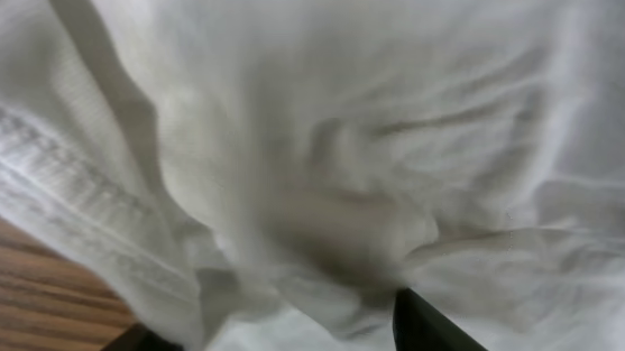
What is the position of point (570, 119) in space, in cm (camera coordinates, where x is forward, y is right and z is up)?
(7.9, 5.5, 1.2)

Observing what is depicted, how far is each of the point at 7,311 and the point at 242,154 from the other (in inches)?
2.86

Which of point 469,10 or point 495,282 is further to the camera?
point 495,282

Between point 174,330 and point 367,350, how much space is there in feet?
0.196

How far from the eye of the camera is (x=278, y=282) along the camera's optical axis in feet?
0.289

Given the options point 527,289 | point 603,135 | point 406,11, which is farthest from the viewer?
point 527,289

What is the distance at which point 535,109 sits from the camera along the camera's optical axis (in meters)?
0.076

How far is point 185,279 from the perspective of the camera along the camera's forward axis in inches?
3.27

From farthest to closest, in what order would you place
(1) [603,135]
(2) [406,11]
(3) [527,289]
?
1. (3) [527,289]
2. (1) [603,135]
3. (2) [406,11]

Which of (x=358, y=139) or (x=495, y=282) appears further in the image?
(x=495, y=282)

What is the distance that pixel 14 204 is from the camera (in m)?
0.066

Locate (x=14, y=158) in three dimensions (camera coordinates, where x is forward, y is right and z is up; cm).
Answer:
(6.0, -5.2, 0.3)

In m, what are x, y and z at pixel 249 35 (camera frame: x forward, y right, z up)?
(0.060, -0.010, 0.023)

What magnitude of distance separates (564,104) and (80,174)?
0.097 meters

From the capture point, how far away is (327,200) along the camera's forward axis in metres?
0.081

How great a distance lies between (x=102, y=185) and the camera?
2.65 inches

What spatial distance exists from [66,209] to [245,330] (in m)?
0.054

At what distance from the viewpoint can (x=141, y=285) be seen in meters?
0.081

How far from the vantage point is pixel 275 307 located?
9.3cm

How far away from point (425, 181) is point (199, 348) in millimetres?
76

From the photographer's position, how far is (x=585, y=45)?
7.1 centimetres

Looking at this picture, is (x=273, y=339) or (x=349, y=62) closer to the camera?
(x=349, y=62)
